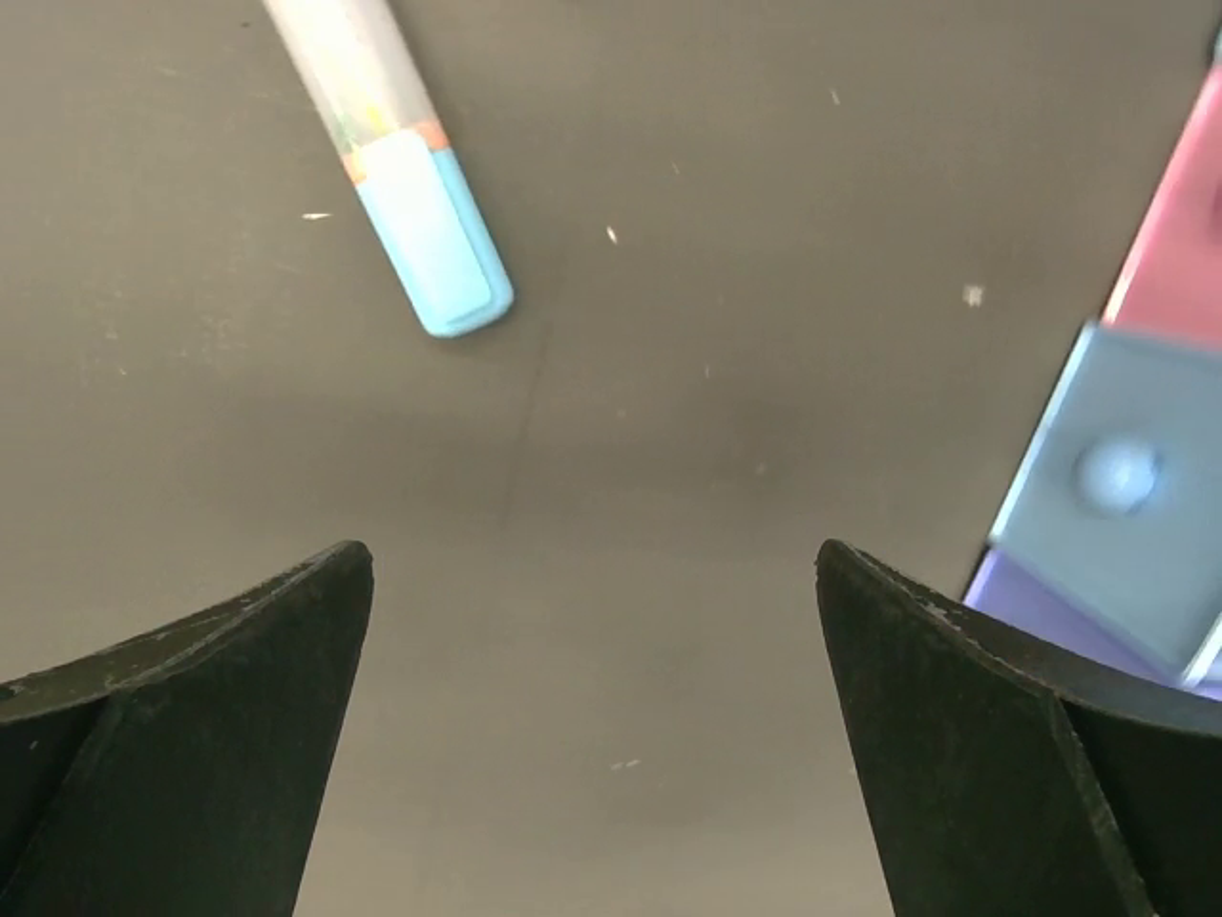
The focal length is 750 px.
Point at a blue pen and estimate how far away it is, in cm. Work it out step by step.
Position in the image: (346, 46)
Opposite edges: (350, 175), (443, 130)
Size in pixels = √((443 - 350)² + (175 - 130)²) = 103 px
True size ≈ 2.3 cm
Depth = focal length · true size / size in pixels = 750 · 2.3 / 103 = 16.7 cm
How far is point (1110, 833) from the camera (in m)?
0.064
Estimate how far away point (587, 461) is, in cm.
21.1
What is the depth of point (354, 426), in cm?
19.6
